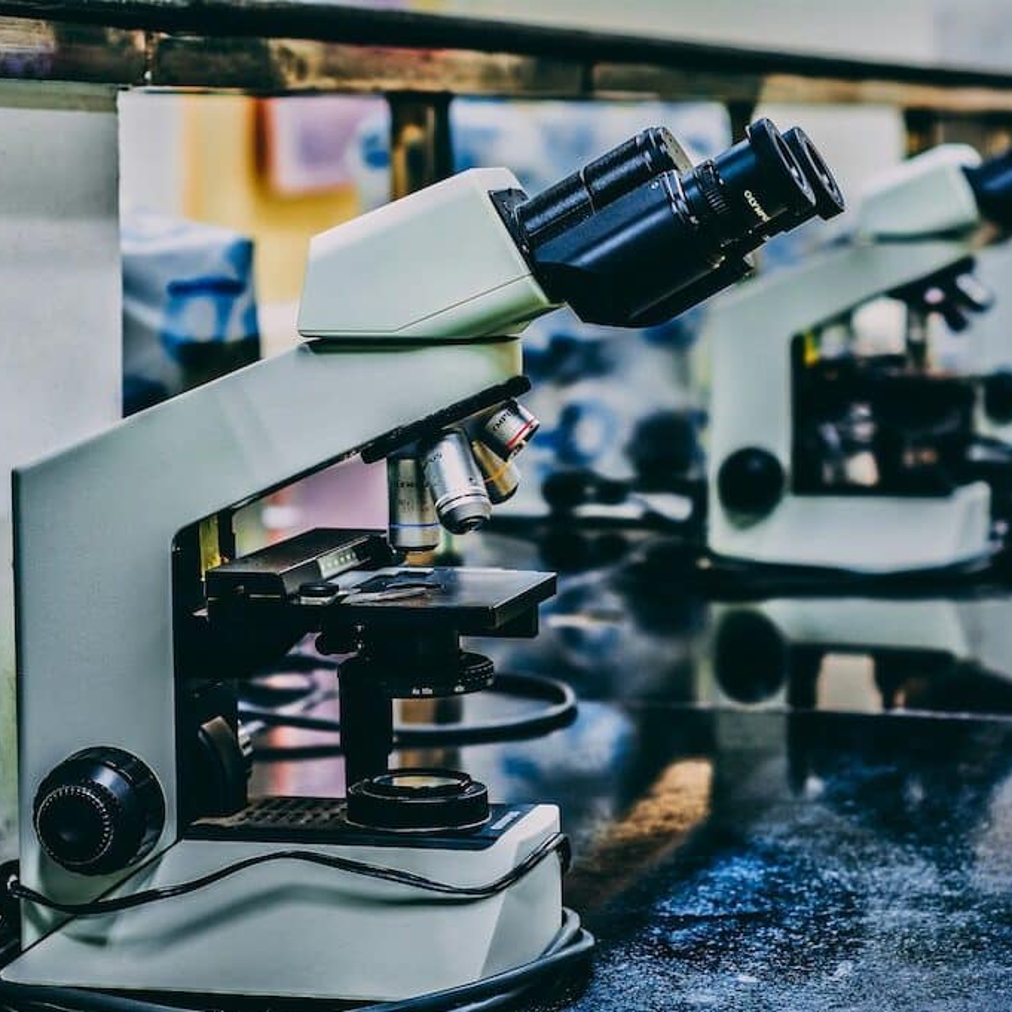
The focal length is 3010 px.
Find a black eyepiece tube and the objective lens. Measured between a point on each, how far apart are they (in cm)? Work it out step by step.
Black eyepiece tube: at (666, 223), depth: about 109.2 cm
Objective lens: at (456, 483), depth: about 112.2 cm
Gap in the image plane: about 12.2 cm
Depth gap = 112.2 - 109.2 = 3.0 cm
Total distance = sqrt(gap in the image plane^2 + depth gap^2) = sqrt(12.2^2 + 3.0^2) = 12.6 cm
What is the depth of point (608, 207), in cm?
109.8
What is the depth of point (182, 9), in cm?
136.5
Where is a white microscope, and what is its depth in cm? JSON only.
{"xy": [889, 400], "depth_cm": 205.8}
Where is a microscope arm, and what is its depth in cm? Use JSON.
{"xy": [138, 522], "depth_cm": 115.4}
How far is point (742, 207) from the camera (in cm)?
109.9
